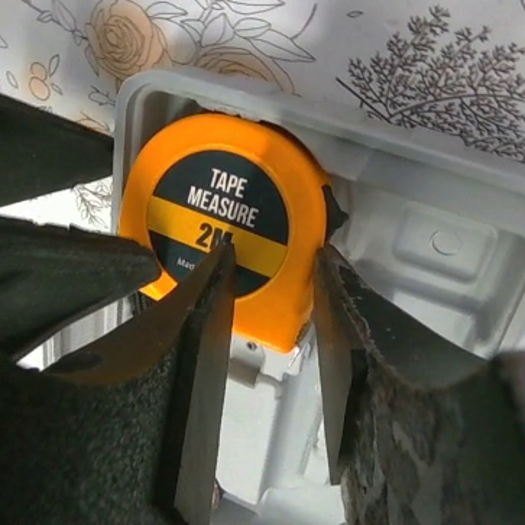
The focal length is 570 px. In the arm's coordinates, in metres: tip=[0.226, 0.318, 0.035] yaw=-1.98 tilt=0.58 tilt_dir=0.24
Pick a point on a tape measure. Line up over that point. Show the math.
Tape measure: pixel (216, 178)
Where the gripper would land: (274, 255)
Error right in the image ~ -0.017 m
Error up in the image ~ 0.018 m
Image right, in the arm's axes = (cos(yaw), sin(yaw)) = (cos(-1.98), sin(-1.98)) = (-0.398, -0.917)
Image up, in the arm's axes = (-sin(yaw), cos(yaw)) = (0.917, -0.398)
Move = error right * image right + error up * image up = -0.017 * (-0.398, -0.917) + 0.018 * (0.917, -0.398) = (0.023, 0.008) m
Target = tip + move = (0.226, 0.318) + (0.023, 0.008) = (0.249, 0.326) m
Distance to move = sqrt(0.023**2 + 0.008**2) = 0.024 m
Lined up before the move (within 0.02 m)? 0.024 >= 0.02, so no
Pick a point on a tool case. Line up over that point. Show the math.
Tool case: pixel (453, 232)
Where the gripper would land: (274, 255)
Error right in the image ~ 0.042 m
Error up in the image ~ 0.001 m
Image right, in the arm's axes = (cos(yaw), sin(yaw)) = (cos(-1.98), sin(-1.98)) = (-0.398, -0.917)
Image up, in the arm's axes = (-sin(yaw), cos(yaw)) = (0.917, -0.398)
Move = error right * image right + error up * image up = 0.042 * (-0.398, -0.917) + 0.001 * (0.917, -0.398) = (-0.016, -0.039) m
Target = tip + move = (0.226, 0.318) + (-0.016, -0.039) = (0.210, 0.279) m
Distance to move = sqrt((-0.016)**2 + (-0.039)**2) = 0.042 m
Lined up before the move (within 0.02 m)? 0.042 >= 0.02, so no
